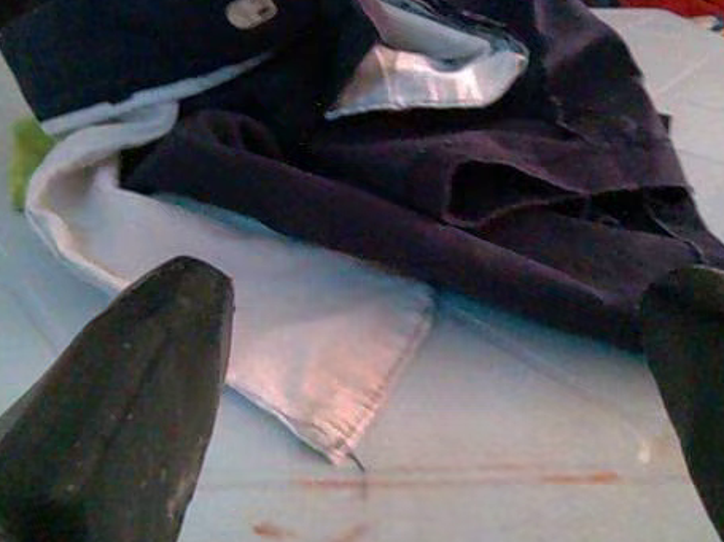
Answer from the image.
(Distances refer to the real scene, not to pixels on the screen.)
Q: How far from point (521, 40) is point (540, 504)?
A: Approximately 19.4 cm
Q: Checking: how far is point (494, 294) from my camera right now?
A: Approximately 20.9 cm
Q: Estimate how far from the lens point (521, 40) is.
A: Approximately 27.3 cm
